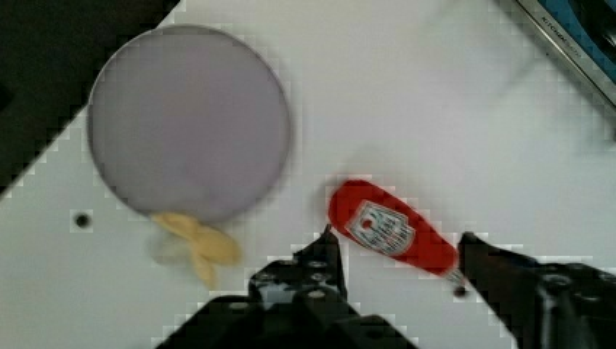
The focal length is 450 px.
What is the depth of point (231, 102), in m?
0.55
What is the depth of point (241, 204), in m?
0.56
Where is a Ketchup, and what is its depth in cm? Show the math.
Location: (391, 233)
Opposite edges: (388, 256), (412, 208)
Span in pixels = sqrt((412 - 388)**2 + (256 - 208)**2) = 54 px
True span ~ 6.7 cm
Depth = focal length * true span / span in pixels = 450 * 6.7 / 54 = 55.8 cm
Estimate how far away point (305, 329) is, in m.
0.10
